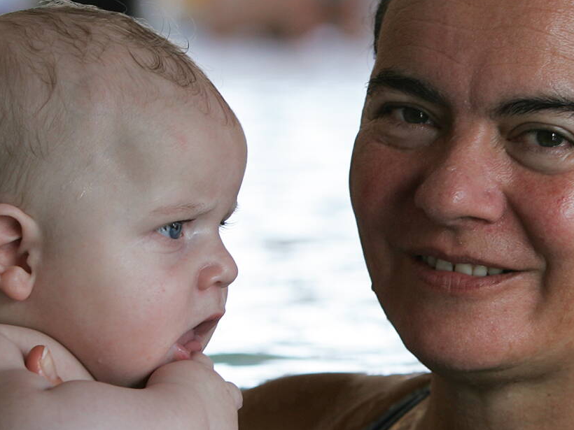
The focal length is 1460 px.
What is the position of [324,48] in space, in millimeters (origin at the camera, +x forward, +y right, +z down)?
(21247, 547, -2433)

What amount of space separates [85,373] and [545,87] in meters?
0.82

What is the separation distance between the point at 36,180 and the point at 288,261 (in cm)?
326

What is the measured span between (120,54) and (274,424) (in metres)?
1.16

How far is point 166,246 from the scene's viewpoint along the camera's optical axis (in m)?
2.22

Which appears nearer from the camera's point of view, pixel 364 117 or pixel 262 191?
pixel 364 117

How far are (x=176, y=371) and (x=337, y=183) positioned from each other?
522 cm

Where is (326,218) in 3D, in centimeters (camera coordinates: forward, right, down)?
(635, 17, 2)

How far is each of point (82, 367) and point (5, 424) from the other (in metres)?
0.24

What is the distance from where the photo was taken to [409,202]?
234cm

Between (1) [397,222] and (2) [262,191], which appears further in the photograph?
(2) [262,191]

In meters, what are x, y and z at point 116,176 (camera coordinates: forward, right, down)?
(2.18, -0.25, -0.06)

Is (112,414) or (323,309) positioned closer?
(112,414)

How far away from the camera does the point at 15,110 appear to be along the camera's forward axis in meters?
2.15

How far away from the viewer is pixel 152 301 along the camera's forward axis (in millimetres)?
2215

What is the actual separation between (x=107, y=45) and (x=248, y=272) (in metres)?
2.93

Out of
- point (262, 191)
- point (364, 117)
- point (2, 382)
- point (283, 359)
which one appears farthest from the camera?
point (262, 191)

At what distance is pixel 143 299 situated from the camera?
7.24ft

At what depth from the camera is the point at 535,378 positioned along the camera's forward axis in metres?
2.42

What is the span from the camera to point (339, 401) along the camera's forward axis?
3102 mm

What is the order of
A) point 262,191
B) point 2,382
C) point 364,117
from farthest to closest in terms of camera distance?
point 262,191, point 364,117, point 2,382

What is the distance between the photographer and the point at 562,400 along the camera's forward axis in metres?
2.47

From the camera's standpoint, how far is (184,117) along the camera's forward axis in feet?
7.33
